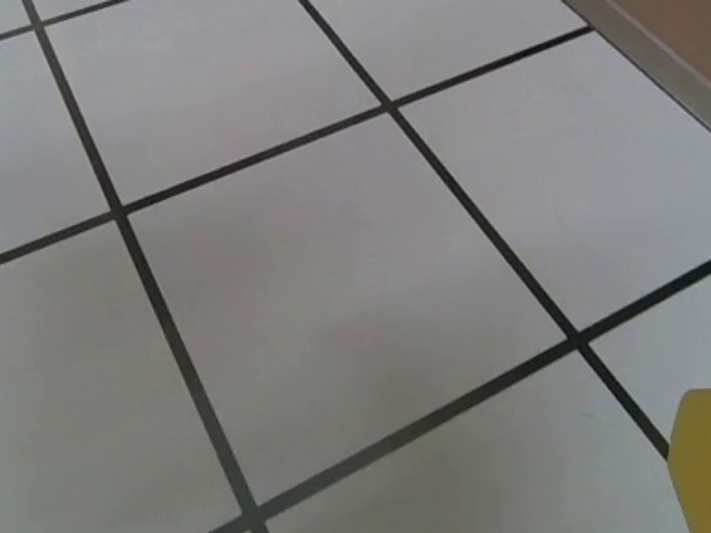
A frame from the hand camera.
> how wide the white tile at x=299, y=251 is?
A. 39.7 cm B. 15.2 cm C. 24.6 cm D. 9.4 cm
D
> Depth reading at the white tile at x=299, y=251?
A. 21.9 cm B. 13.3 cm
A
